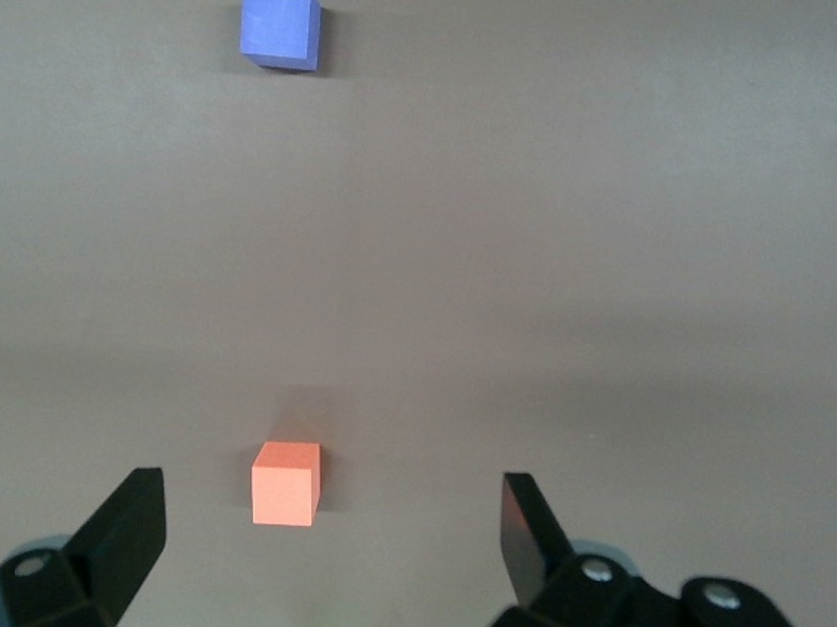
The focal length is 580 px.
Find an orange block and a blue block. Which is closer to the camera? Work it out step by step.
Orange block: at (285, 472), depth: about 57.6 cm
Blue block: at (280, 11), depth: about 49.9 cm
Comparison: 49.9 < 57.6
Closer to the camera: blue block
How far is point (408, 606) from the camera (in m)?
0.660
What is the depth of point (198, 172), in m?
0.583
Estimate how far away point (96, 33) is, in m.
0.564
